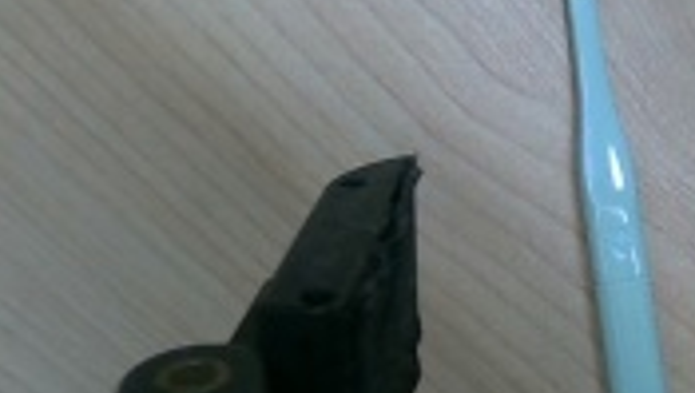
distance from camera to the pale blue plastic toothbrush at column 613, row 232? around 188 mm
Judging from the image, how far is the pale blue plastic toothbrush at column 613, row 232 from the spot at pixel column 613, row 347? around 27 mm
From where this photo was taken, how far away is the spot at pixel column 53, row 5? around 194 mm
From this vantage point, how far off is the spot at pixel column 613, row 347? around 191 mm
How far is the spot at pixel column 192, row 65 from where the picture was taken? around 194 mm
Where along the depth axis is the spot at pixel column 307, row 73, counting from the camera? around 193 mm
